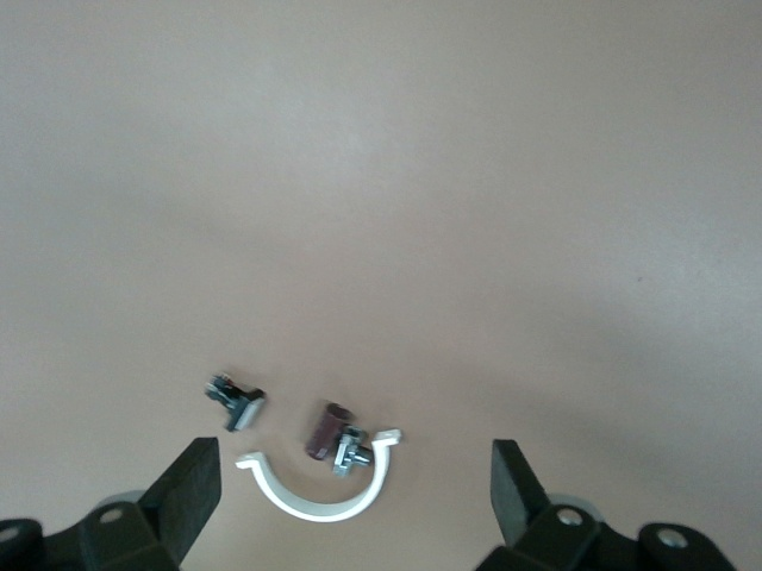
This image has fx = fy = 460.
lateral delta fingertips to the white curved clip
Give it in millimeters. left by 107 millimetres
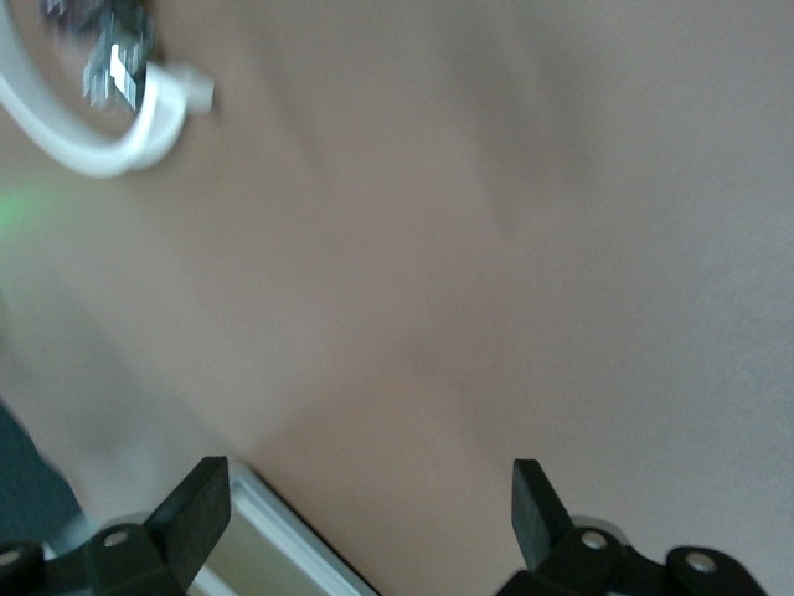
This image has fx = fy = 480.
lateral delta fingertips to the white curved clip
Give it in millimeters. left by 108 millimetres
